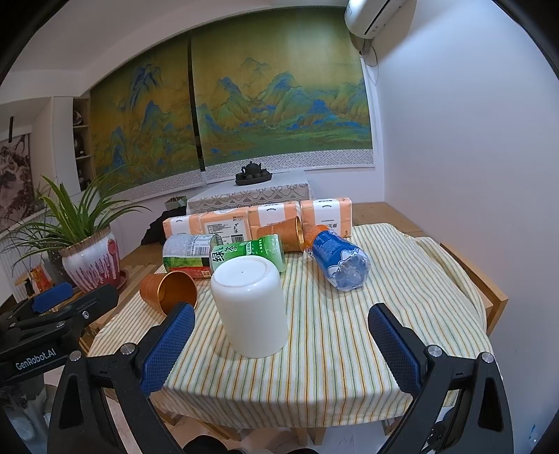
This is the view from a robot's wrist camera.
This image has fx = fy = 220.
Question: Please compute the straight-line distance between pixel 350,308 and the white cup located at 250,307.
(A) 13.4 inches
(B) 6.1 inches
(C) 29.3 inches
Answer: B

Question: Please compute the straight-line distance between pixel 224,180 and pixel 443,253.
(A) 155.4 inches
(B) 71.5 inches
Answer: B

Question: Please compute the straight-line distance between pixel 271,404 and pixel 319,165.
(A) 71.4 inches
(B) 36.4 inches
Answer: A

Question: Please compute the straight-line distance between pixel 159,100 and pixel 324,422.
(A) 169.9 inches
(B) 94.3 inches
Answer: B

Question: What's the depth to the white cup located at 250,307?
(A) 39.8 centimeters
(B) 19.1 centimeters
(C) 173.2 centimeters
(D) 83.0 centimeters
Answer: B

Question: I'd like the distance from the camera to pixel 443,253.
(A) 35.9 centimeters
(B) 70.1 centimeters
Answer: A

